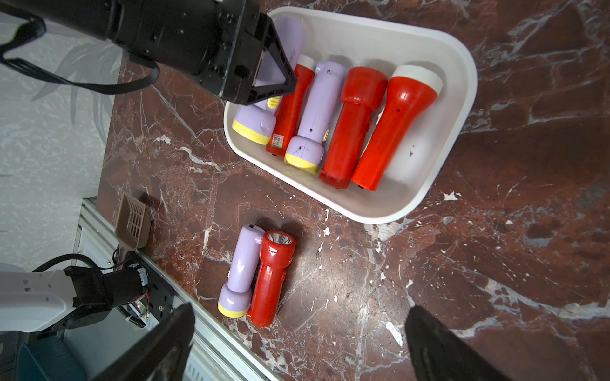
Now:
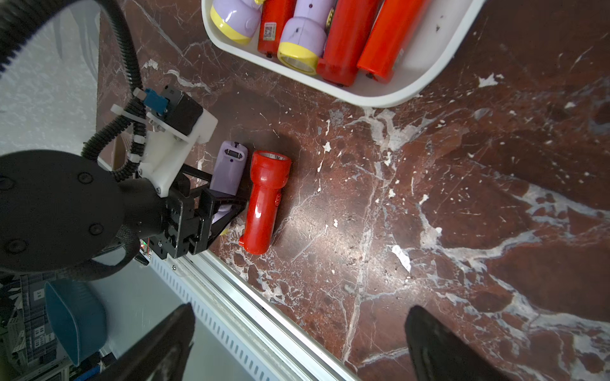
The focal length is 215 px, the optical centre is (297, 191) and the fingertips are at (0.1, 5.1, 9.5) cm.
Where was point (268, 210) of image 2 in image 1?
[274, 285]
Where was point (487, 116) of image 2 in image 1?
[452, 222]
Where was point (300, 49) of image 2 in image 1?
[303, 161]
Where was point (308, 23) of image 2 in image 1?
[309, 143]
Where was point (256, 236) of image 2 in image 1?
[263, 308]
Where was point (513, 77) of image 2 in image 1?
[468, 196]
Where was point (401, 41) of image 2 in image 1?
[384, 167]
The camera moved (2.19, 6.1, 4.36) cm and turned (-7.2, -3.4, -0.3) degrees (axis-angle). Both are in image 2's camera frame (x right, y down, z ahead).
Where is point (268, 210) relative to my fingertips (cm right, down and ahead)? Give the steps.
Same point in image 1: (274, 285)
Lens distortion: small, but non-square pixels can throw off triangulation
Depth by eye: about 25.8 cm
Right of the camera: about -3.4 cm
Down from the camera: about 2.1 cm
From the fingertips = (right, down, depth) - fingertips = (-3.4, 2.1, 25.8) - (0.1, 5.1, 9.5) = (-3.5, -3.0, 16.3) cm
Would the fingertips close on that exact spot? no
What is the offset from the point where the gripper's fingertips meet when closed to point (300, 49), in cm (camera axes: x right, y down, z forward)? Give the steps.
Same point in image 1: (303, 161)
Lens distortion: small, but non-square pixels can throw off triangulation
Depth by eye: about 19.7 cm
Right of the camera: about 0.3 cm
Down from the camera: about -12.2 cm
From the fingertips = (right, down, depth) - fingertips = (0.3, -12.2, 19.7) - (0.1, 5.1, 9.5) = (0.2, -17.3, 10.2) cm
Would the fingertips close on that exact spot? no
